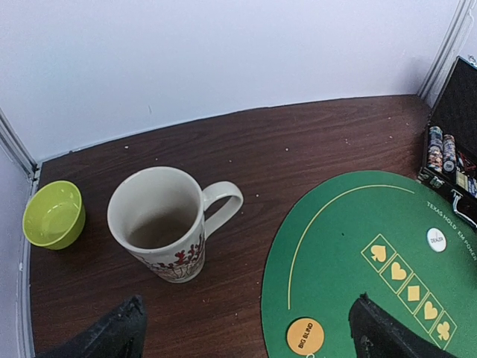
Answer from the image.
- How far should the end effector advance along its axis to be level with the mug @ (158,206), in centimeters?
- 17.4 centimeters
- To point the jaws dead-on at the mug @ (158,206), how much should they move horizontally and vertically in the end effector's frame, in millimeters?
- Left 103 millimeters, down 50 millimeters
